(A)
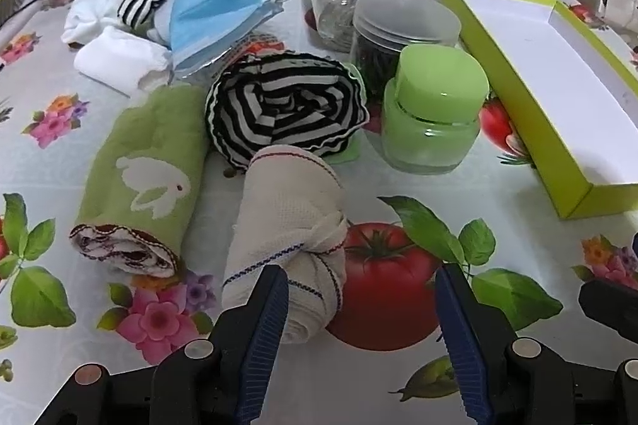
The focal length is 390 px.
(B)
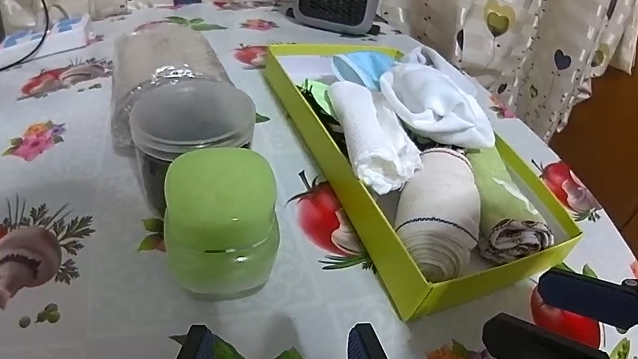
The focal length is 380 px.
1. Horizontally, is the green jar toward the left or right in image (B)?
left
